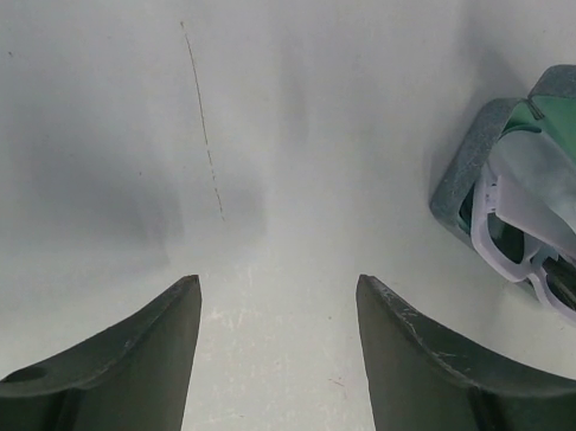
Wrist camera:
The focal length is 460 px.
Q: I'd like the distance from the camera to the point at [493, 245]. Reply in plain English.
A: The z-distance from the camera to the point at [493, 245] is 213 millimetres.
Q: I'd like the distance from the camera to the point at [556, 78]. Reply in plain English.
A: The z-distance from the camera to the point at [556, 78] is 195 millimetres.
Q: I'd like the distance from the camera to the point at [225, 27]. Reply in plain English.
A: The z-distance from the camera to the point at [225, 27] is 149 millimetres.
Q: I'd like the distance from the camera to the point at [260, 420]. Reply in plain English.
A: The z-distance from the camera to the point at [260, 420] is 200 millimetres.
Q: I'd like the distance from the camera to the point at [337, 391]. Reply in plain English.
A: The z-distance from the camera to the point at [337, 391] is 219 millimetres.
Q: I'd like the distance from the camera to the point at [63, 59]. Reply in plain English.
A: The z-distance from the camera to the point at [63, 59] is 128 millimetres.
